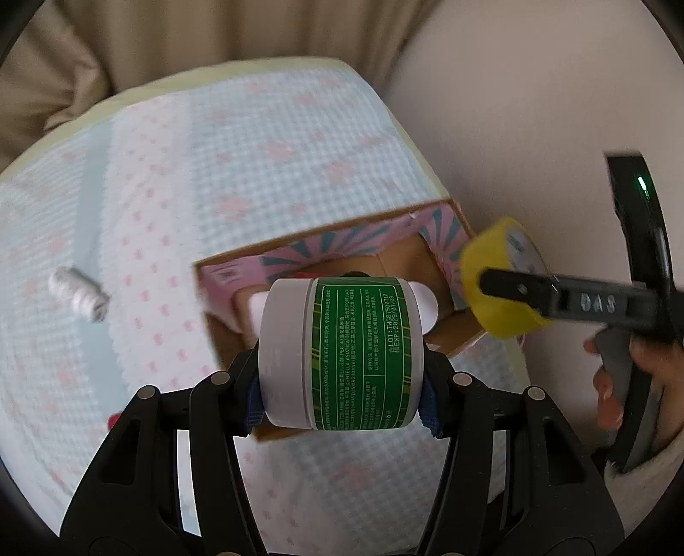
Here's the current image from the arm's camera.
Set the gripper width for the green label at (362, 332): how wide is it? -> 3.4 cm
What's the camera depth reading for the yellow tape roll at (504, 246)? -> 15.1 cm
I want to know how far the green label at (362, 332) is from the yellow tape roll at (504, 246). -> 12.4 cm
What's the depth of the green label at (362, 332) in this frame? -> 8.9 cm
